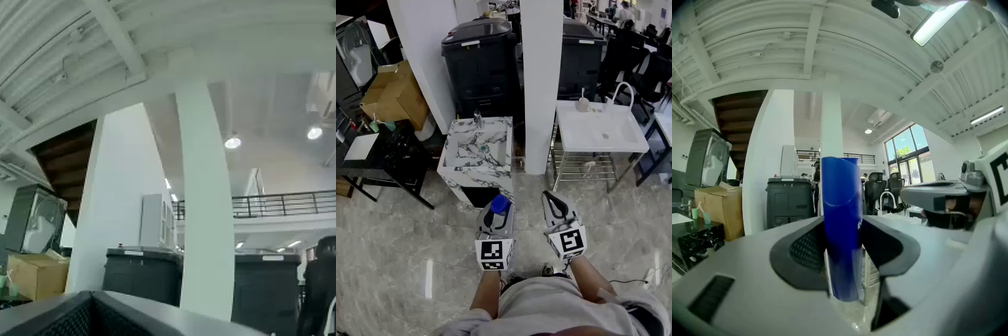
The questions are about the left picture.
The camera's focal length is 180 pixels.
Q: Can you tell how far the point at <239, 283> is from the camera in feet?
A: Approximately 3.3 feet
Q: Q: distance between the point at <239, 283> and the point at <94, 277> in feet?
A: Approximately 3.5 feet
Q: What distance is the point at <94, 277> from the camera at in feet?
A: Approximately 3.8 feet
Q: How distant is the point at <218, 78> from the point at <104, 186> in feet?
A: Approximately 4.4 feet
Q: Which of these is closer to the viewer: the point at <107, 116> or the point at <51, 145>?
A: The point at <107, 116>
